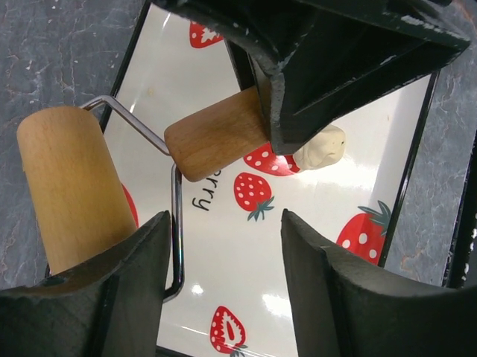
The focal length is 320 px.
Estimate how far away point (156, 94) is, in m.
0.288
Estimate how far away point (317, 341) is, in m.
0.092
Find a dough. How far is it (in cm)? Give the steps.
Position in the image: (321, 152)
Edge pixels: (302, 169), (344, 133)
Span in the image = √((344 - 302)² + (169 - 133)²) = 55 px
True span ≈ 4.5 cm
Depth = focal length × true span / span in the image = 320 × 4.5 / 55 = 26.2 cm
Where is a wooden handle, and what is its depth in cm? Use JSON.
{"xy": [80, 200], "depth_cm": 13.2}
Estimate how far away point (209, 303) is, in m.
0.278
